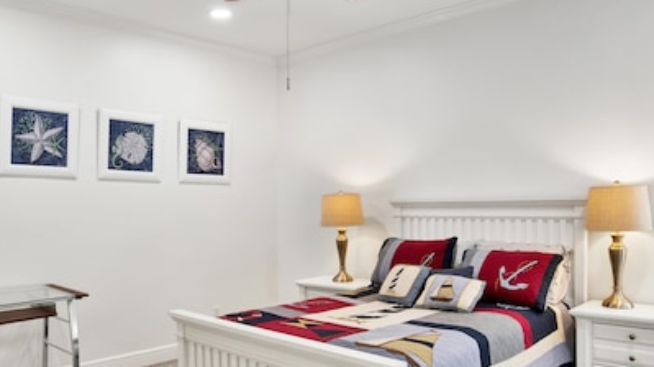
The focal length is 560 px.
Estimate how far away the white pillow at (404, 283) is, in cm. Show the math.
Edge pixels: (420, 265), (399, 304)
True size ≈ 28.7 cm
Size in the image = √((420 - 399)² + (304 - 265)²) = 44 px
Depth = focal length · true size / size in the image = 560 · 28.7 / 44 = 365.3 cm
